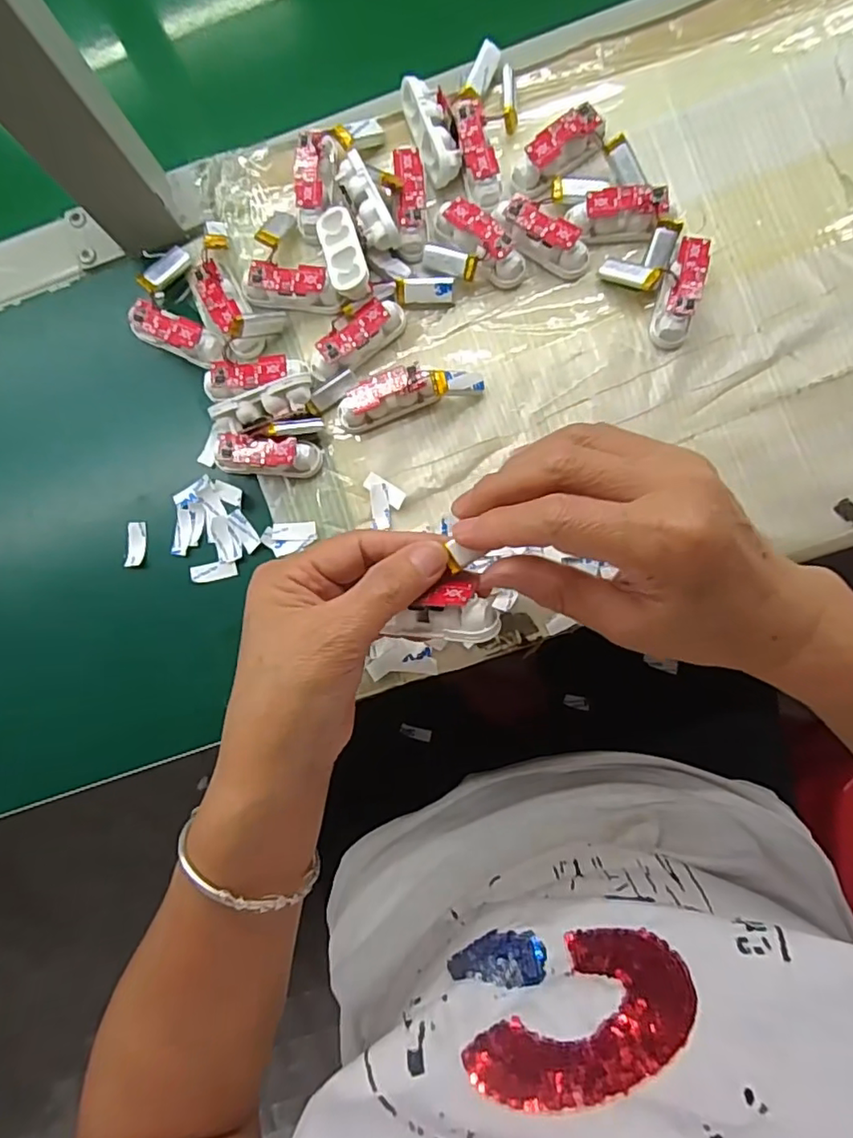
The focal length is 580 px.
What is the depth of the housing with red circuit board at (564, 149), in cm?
33.1
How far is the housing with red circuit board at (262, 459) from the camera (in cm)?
33.1
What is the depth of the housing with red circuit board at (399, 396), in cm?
32.7
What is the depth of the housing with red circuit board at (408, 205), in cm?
32.9
